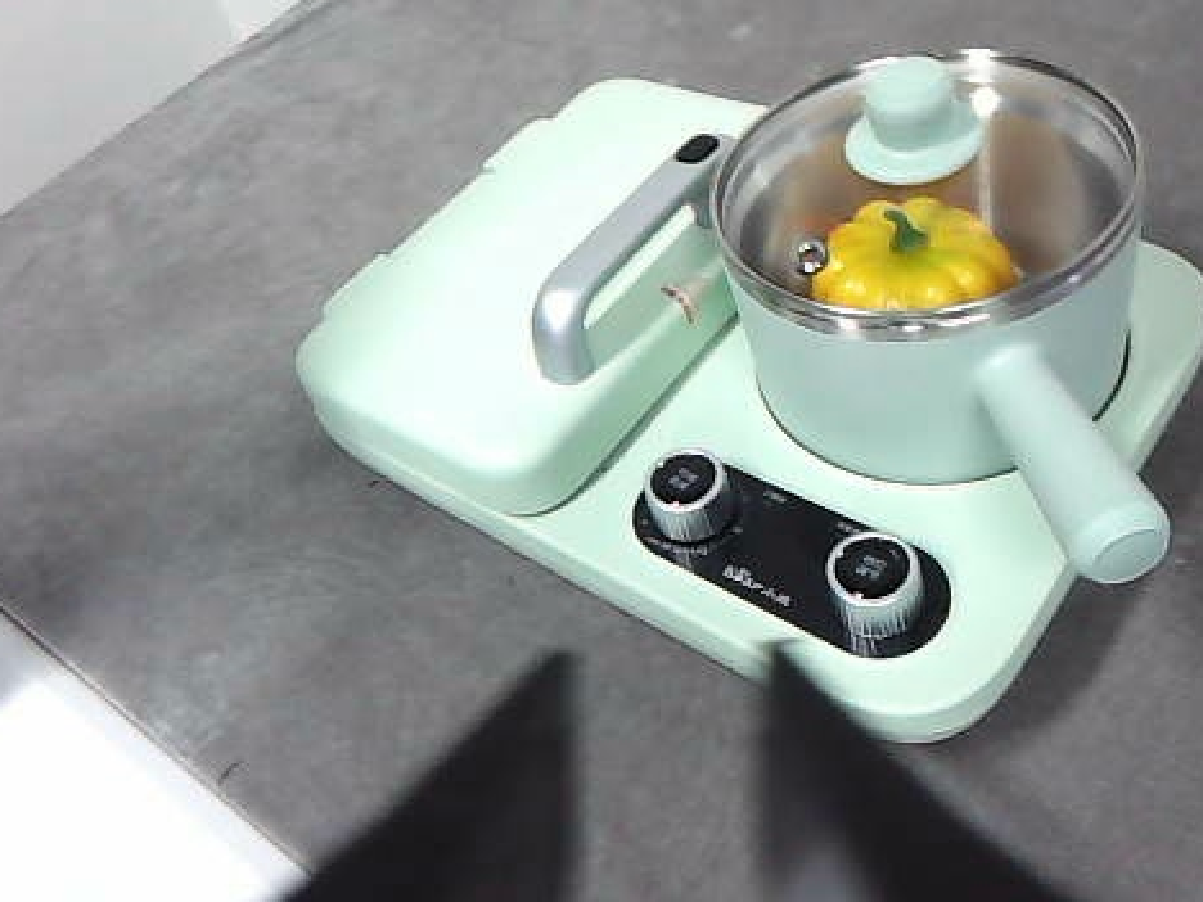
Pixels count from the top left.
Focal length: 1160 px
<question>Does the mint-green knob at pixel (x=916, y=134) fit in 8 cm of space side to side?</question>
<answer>Yes</answer>
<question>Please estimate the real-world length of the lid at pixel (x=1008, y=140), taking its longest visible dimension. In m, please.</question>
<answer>Around 0.15 m</answer>
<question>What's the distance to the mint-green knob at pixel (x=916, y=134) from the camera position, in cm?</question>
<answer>Around 41 cm</answer>
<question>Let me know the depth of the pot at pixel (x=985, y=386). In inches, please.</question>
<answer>Around 16 in</answer>
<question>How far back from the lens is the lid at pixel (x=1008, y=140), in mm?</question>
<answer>Around 456 mm</answer>
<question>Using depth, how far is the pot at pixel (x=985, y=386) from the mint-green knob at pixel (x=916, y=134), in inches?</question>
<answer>Around 4 in</answer>
